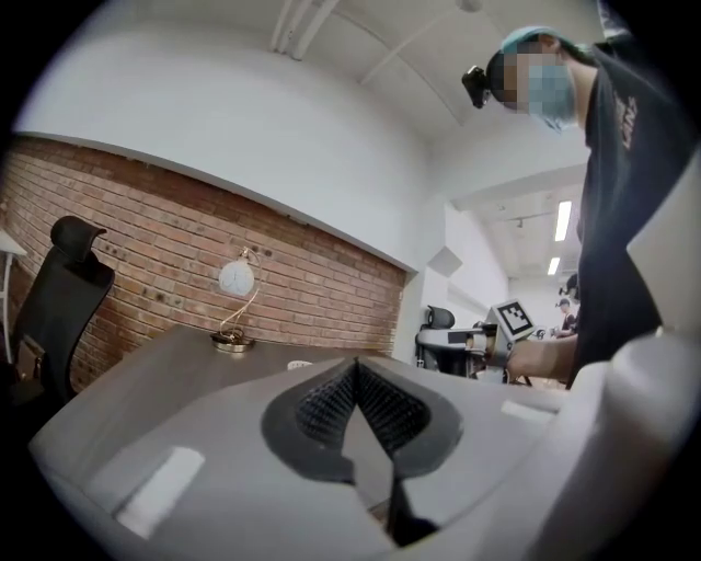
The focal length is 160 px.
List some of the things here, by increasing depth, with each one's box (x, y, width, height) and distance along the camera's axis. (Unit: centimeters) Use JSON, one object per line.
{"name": "gold desk lamp", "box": [210, 247, 53, 106], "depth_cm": 50.9}
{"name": "small white object", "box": [219, 259, 36, 38], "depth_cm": 51.4}

